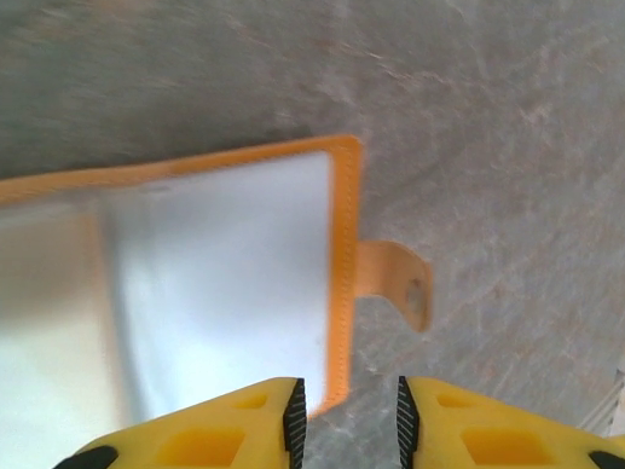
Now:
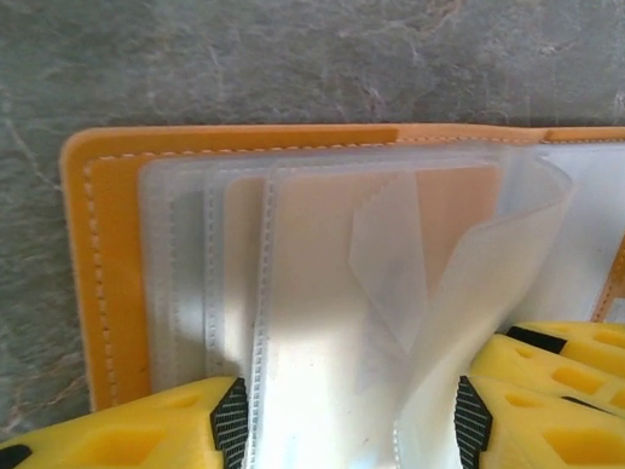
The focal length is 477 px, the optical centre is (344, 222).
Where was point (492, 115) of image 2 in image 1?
[113, 157]
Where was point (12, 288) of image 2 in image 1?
out of view
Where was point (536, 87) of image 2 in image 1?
[163, 122]
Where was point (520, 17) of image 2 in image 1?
[109, 58]
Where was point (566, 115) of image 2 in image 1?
[218, 141]
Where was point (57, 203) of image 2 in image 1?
out of view
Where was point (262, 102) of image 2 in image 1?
out of view
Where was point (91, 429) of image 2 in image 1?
on the gripper
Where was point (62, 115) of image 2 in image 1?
out of view
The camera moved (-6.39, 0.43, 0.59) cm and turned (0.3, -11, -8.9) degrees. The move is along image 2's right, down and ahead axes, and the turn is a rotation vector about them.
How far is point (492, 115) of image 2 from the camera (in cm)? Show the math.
Same point in image 1: (113, 157)
Lens distortion: small
Without the rotation = (113, 157) rotated by (-0.3, 11, 8.9) degrees = (229, 138)
Shift in x = 229 − 492 = -263 px
Pixels from centre = 229 − 344 = -115 px
Depth = (focal length × move right − pixels from centre × move ahead) ÷ shift = (477 × (-6.39) − (-115) × 0.59) ÷ (-263) = (-3048.03 − (-67.85)) ÷ (-263) = -2980.18 ÷ (-263) = 11.3 cm
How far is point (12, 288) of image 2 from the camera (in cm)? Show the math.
Same point in image 1: out of view, so can't triangulate
Depth ≈ 7.6 cm
